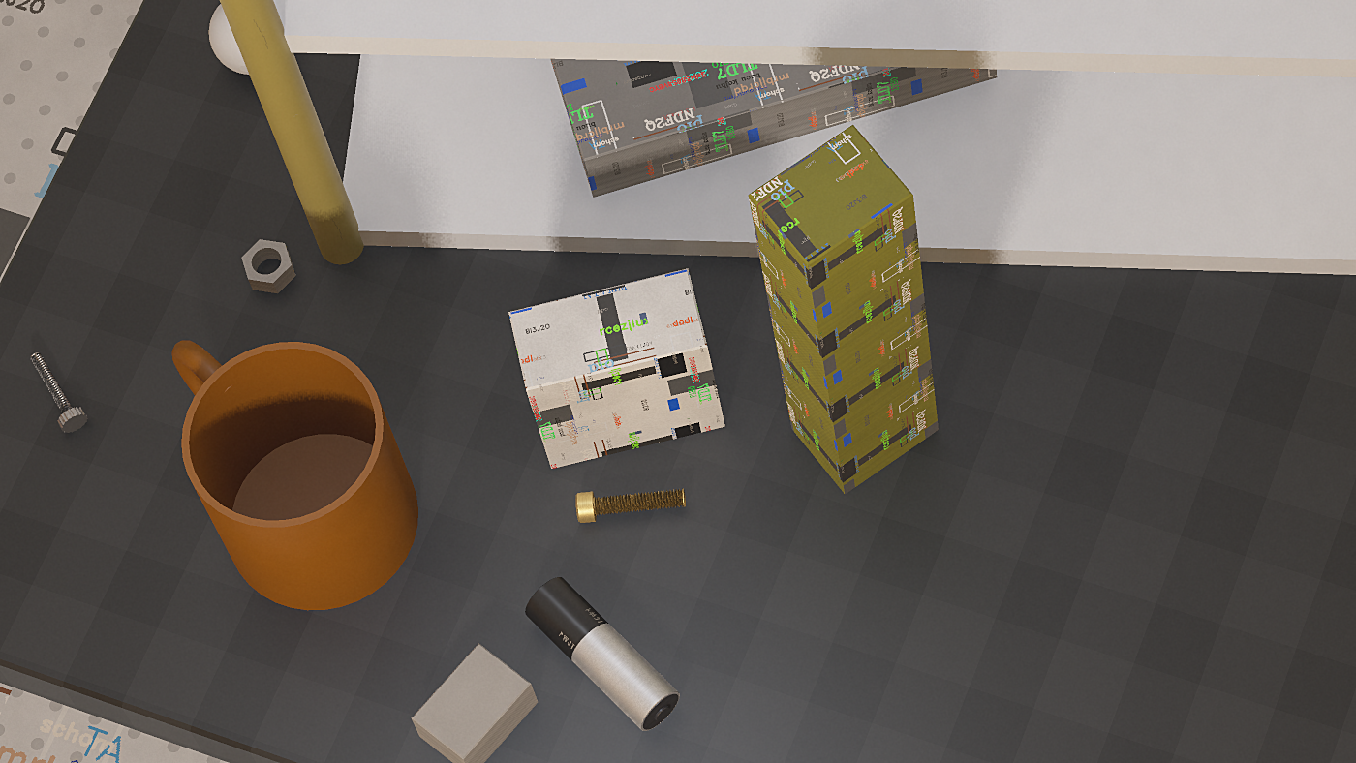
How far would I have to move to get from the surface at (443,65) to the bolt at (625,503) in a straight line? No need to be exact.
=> 0.2 m
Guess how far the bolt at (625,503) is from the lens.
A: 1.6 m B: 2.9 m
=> A
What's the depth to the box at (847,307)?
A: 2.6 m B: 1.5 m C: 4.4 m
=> B
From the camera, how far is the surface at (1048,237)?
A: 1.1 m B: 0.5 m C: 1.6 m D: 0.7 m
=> C
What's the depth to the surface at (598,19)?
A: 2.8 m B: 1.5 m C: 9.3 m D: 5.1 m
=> B
